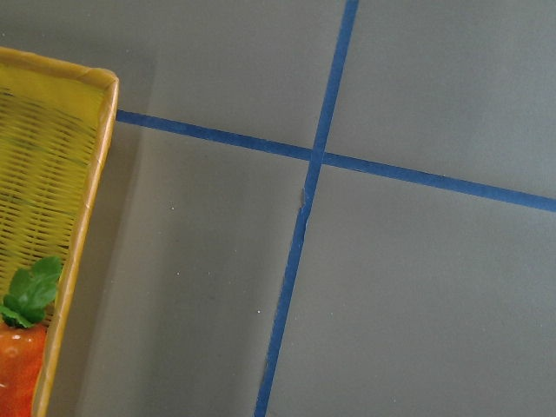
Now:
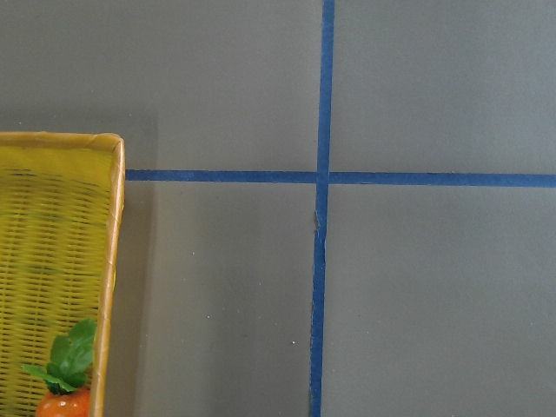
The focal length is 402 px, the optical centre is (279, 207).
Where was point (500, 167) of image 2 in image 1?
[490, 179]
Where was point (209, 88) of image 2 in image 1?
[217, 39]
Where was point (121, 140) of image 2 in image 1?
[116, 79]
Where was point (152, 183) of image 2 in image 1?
[140, 128]
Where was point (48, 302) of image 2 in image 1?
[12, 232]
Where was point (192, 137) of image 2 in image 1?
[190, 88]
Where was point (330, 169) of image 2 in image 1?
[326, 150]
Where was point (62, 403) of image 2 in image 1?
[17, 336]
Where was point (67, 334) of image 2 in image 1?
[29, 267]
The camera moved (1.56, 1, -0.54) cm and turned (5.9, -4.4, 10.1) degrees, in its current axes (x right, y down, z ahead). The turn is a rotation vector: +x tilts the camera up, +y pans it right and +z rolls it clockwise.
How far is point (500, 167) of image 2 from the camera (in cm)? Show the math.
Same point in image 1: (490, 179)
Lens distortion: small
With the camera's turn undone = (490, 179) rotated by (-5.9, 4.4, -10.1) degrees = (524, 179)
Disparity in x = 524 - 500 = 24 px
Pixels from centre = 524 - 279 = 245 px
Depth = (focal length * move right - pixels from centre * move ahead) / disparity = (402 * 1.56 - 245 * (-0.54)) / 24 = (627.12 - (-132.3)) / 24 = 759.42 / 24 = 31.6 cm
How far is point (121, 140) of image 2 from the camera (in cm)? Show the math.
Same point in image 1: (116, 79)
Lens distortion: small
With the camera's turn undone = (116, 79) rotated by (-5.9, 4.4, -10.1) degrees = (139, 152)
Disparity in x = 139 - 121 = 18 px
Pixels from centre = 139 - 279 = -140 px
Depth = (focal length * move right - pixels from centre * move ahead) / disparity = (402 * 1.56 - (-140) * (-0.54)) / 18 = (627.12 - 75.6) / 18 = 551.52 / 18 = 30.6 cm
